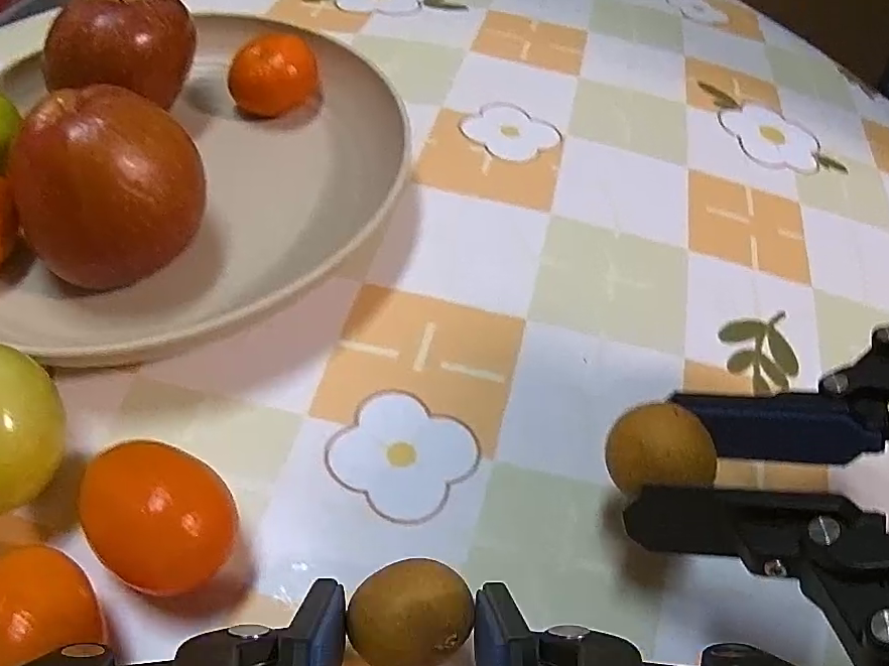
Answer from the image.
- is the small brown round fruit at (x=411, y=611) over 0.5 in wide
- Yep
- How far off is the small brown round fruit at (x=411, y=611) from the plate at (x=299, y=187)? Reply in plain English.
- Roughly 6.8 in.
